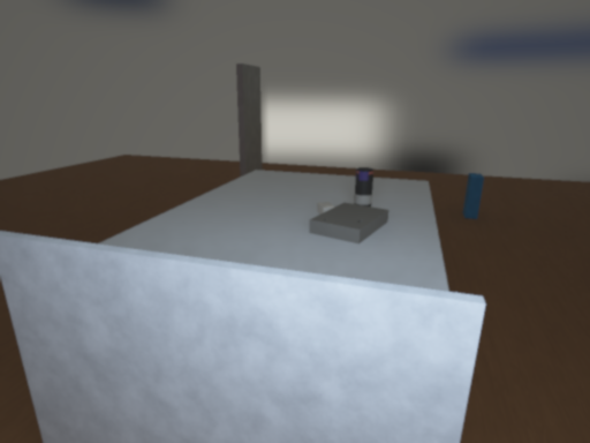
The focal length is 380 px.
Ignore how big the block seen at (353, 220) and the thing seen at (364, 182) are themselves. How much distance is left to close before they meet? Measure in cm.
around 3.6 cm
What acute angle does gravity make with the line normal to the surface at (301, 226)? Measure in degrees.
around 0 deg
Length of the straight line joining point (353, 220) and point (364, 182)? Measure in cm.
around 20.5 cm
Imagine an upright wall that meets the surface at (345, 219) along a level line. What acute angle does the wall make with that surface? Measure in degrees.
around 90 deg
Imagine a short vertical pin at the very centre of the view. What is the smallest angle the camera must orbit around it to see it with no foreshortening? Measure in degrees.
around 18 deg
